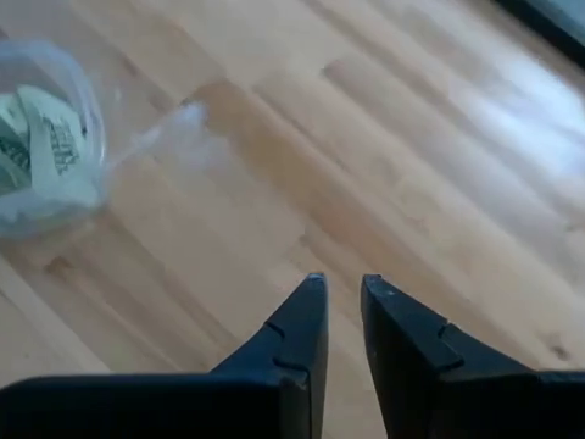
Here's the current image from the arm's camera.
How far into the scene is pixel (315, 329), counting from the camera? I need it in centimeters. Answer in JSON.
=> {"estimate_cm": 7.3}
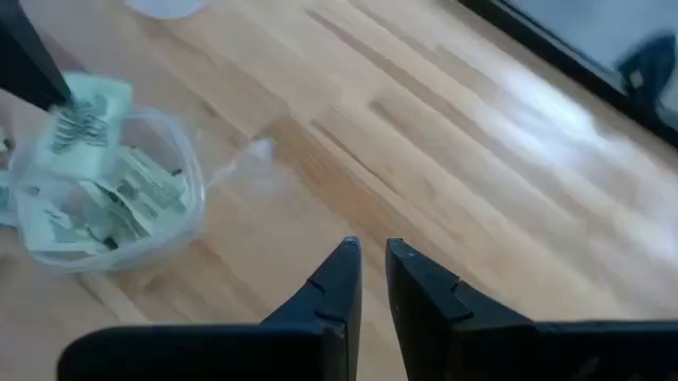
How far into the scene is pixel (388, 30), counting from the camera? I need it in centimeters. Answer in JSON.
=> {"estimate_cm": 33.4}
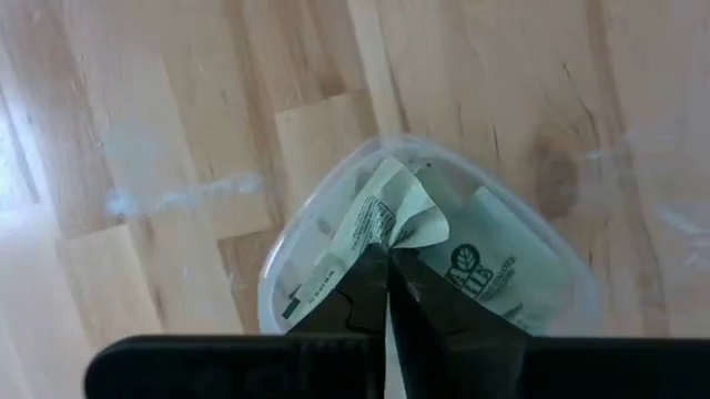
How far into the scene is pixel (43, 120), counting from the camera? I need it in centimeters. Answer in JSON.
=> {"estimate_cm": 17.6}
